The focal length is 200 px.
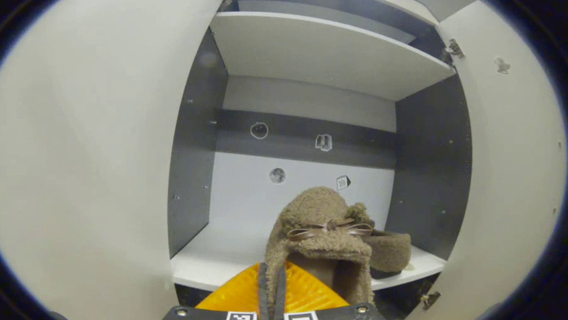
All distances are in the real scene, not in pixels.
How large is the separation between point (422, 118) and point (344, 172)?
0.292 metres

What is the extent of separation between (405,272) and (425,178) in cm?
28.7

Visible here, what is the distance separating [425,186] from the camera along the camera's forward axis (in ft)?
1.428

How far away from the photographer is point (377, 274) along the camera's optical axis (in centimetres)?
26.9

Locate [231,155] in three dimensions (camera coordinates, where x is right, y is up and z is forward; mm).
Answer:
(-133, 12, 488)

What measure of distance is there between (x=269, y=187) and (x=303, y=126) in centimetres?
20.0

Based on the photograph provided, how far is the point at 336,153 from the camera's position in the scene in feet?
1.753

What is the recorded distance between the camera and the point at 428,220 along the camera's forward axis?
0.413 m

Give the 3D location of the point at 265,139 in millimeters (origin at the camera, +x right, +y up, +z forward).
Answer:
(-47, 58, 501)

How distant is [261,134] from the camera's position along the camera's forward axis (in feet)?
1.640

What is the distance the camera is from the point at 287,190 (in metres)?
0.513

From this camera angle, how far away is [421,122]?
1.494ft

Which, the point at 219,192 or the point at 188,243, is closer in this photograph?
the point at 188,243

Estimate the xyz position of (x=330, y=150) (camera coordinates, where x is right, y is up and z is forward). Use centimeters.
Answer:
(12.8, 2.8, 53.2)

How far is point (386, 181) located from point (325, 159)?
22.1 cm

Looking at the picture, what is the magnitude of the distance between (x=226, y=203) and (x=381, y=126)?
20.37 inches

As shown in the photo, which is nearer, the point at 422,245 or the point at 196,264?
the point at 196,264

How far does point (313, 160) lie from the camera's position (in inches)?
20.66

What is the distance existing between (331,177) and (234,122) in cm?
30.9

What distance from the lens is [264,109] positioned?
0.499 meters
